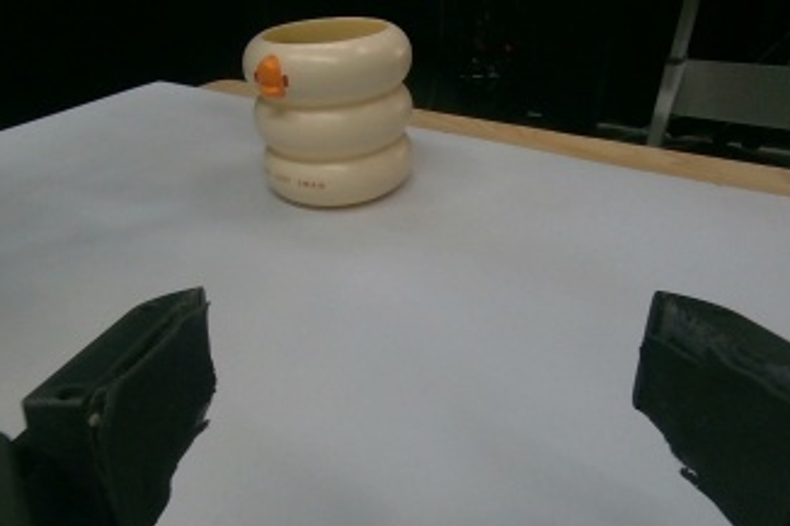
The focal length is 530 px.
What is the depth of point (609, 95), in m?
1.61
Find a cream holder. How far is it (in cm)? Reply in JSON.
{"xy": [325, 66], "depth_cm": 28.6}
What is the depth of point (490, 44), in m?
1.76
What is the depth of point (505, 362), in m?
0.22
